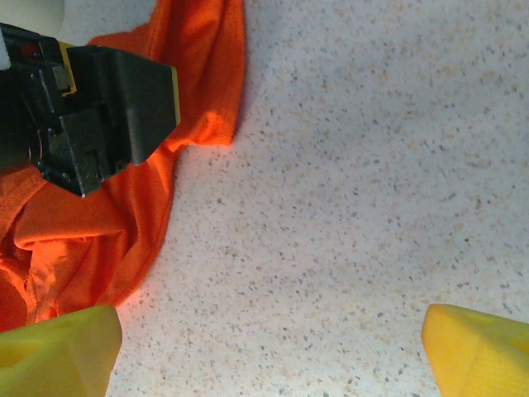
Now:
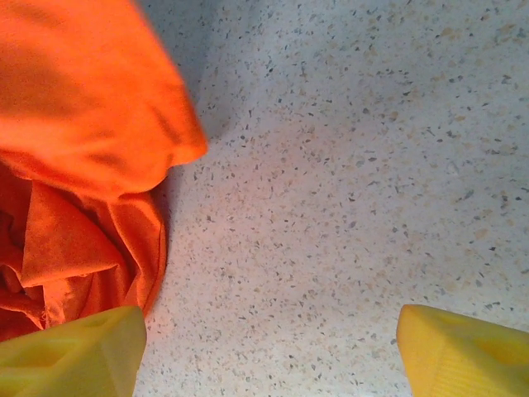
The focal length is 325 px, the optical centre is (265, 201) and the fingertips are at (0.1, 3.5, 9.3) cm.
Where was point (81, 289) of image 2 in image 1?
[77, 253]
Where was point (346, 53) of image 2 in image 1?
[363, 73]
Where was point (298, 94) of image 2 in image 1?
[318, 101]
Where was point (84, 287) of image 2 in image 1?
[81, 251]
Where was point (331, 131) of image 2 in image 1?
[344, 135]
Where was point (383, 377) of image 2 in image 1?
[367, 346]
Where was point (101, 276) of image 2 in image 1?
[101, 241]
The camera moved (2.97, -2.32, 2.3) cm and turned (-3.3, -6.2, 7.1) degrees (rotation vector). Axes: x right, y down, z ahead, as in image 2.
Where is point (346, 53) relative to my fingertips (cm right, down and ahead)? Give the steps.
Same point in image 1: (363, 73)
Lens distortion: small
Corrected for the turn = (363, 73) rotated by (3.3, 6.2, -7.1) degrees = (387, 31)
Parallax in x = 387 − 346 = 41 px
Pixels from centre = 387 − 265 = 122 px
Depth = (focal length × move right − pixels from centre × move ahead) ÷ parallax = (325 × 2.97 − 122 × 2.3) ÷ 41 = (965.25 − 280.6) ÷ 41 = 684.65 ÷ 41 = 16.7 cm
Right of the camera = (x − centre x) × depth ÷ focal length = (346 − 265) × 16.7 ÷ 325 = 4.2 cm
Down from the camera = (y − centre y) × depth ÷ focal length = (53 − 201) × 16.7 ÷ 325 = -7.6 cm
Offset = (right, down, depth) − fingertips = (4.2, -7.6, 16.7) − (0.1, 3.5, 9.3) = (4.1, -11.1, 7.4) cm
Between the fingers? no
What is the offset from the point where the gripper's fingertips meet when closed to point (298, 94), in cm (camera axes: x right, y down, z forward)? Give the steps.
Same point in image 1: (318, 101)
Lens distortion: small
Corrected for the turn = (318, 101) rotated by (3.3, 6.2, -7.1) degrees = (342, 69)
Parallax in x = 342 − 298 = 44 px
Pixels from centre = 342 − 265 = 77 px
Depth = (focal length × move right − pixels from centre × move ahead) ÷ parallax = (325 × 2.97 − 77 × 2.3) ÷ 44 = (965.25 − 177.1) ÷ 44 = 788.15 ÷ 44 = 17.9 cm
Right of the camera = (x − centre x) × depth ÷ focal length = (298 − 265) × 17.9 ÷ 325 = 1.8 cm
Down from the camera = (y − centre y) × depth ÷ focal length = (94 − 201) × 17.9 ÷ 325 = -5.9 cm
Offset = (right, down, depth) − fingertips = (1.8, -5.9, 17.9) − (0.1, 3.5, 9.3) = (1.7, -9.4, 8.6) cm
Between the fingers? no
